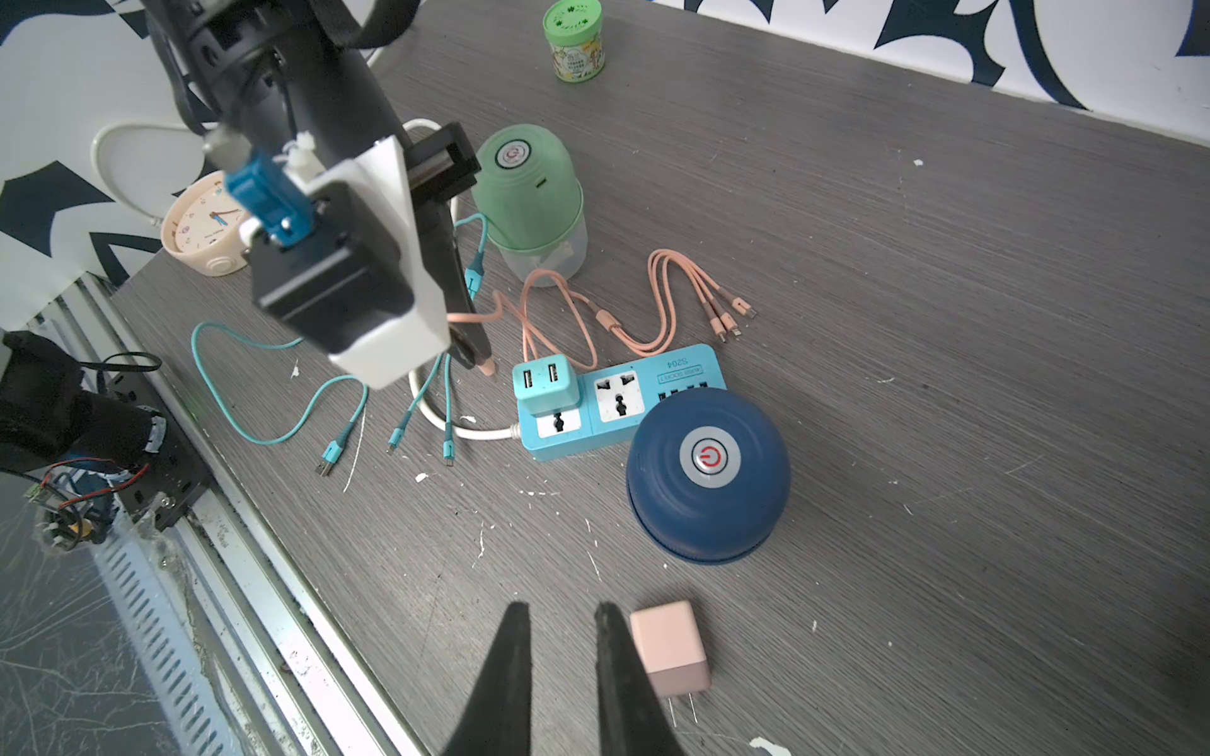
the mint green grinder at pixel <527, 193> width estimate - 8 centimeters.
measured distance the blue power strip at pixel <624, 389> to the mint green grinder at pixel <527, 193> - 15 centimeters.
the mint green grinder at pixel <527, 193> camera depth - 31 centimeters.
